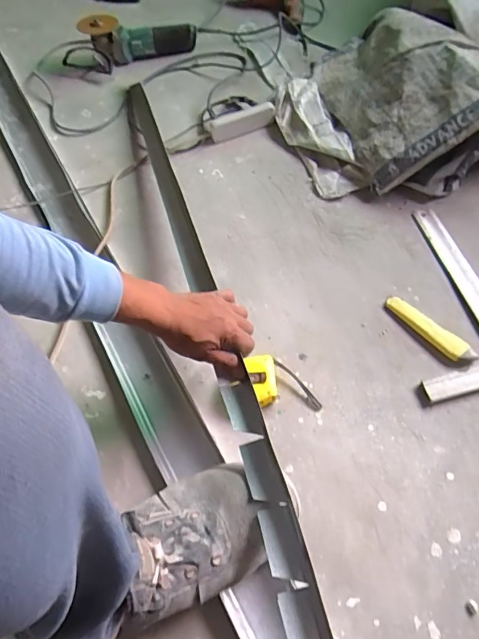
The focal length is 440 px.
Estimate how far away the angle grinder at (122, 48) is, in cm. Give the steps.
Opposite edges: (77, 26), (196, 39)
Actual span ≈ 30.4 cm
Span in the image = √((196 − 77)² + (39 − 26)²) = 120 px
Depth = focal length × actual span / span in the image = 440 × 30.4 / 120 = 111.5 cm
